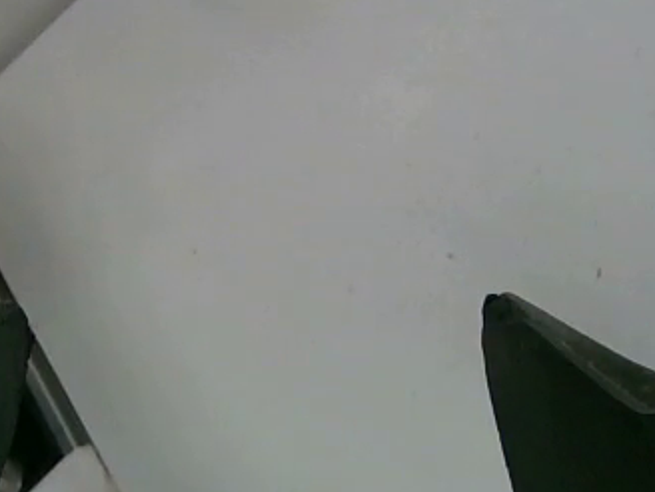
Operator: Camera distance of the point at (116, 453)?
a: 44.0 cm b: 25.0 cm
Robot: a
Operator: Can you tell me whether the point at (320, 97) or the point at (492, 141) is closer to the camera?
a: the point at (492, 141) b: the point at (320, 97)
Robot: a
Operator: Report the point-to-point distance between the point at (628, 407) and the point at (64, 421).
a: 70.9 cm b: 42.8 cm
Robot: b
